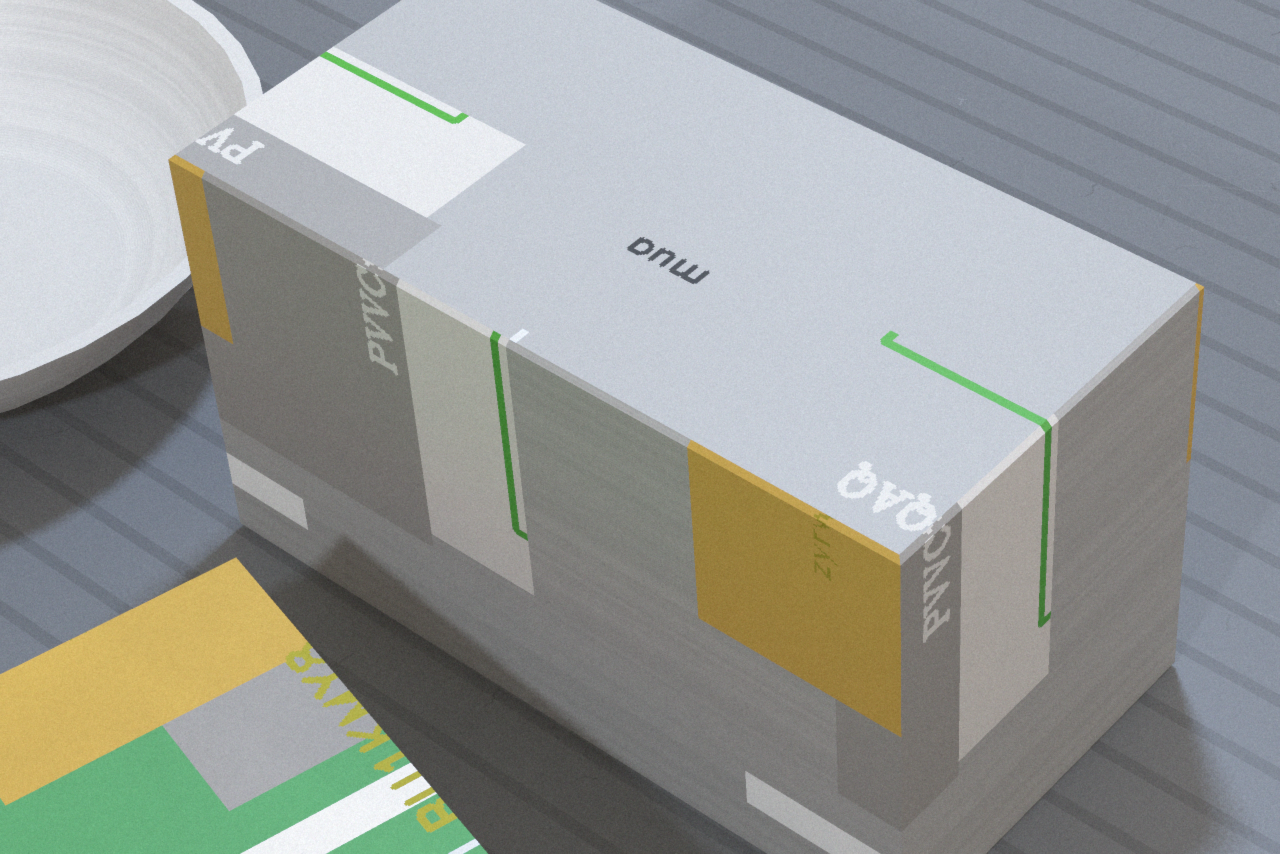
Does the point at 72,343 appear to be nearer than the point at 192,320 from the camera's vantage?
Yes

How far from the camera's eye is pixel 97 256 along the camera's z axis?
22.03 inches

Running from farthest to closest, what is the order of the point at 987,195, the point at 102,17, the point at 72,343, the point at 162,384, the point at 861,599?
the point at 102,17 → the point at 162,384 → the point at 72,343 → the point at 987,195 → the point at 861,599

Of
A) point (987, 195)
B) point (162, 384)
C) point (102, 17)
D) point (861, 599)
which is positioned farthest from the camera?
point (102, 17)

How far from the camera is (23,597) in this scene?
0.51m

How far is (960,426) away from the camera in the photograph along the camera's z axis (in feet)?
1.36

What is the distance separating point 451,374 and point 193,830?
7.1 centimetres

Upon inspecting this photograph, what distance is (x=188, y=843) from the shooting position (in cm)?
42.2

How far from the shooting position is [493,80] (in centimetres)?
47.2

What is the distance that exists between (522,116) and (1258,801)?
0.468 feet

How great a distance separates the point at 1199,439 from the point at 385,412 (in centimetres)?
13.6

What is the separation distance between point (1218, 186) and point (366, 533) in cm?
16.9

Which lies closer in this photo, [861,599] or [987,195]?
[861,599]

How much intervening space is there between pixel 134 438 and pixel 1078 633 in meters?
0.17

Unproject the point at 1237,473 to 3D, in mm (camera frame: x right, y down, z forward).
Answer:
(93, 7, 511)

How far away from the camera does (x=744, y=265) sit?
0.44 m

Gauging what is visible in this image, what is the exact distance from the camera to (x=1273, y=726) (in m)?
0.47

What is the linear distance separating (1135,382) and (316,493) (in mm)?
131

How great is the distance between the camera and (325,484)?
0.49 meters

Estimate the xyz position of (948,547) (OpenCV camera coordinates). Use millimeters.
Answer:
(38, 15, 406)

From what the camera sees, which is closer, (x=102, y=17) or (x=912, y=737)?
(x=912, y=737)

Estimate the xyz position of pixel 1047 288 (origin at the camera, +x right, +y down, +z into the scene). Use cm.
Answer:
(5.4, -1.8, 43.2)

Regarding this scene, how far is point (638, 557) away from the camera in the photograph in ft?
1.44
